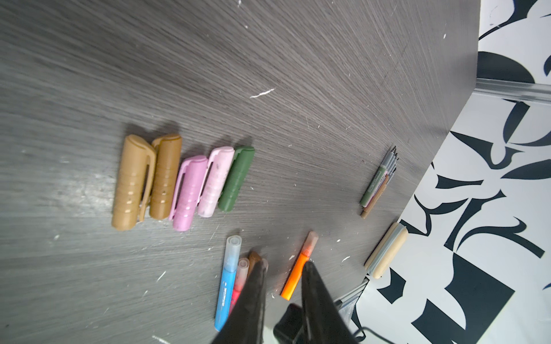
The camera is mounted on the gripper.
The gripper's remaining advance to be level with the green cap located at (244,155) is 8.6 cm.
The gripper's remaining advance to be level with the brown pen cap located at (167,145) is 5.5 cm.
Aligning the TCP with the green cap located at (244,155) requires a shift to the left.
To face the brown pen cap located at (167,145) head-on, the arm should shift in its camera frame up.
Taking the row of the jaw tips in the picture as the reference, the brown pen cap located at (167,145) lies above it.
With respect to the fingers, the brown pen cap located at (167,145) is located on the left.
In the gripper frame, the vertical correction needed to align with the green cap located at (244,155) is 2.1 cm up.
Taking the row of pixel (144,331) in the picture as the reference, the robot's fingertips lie above it.
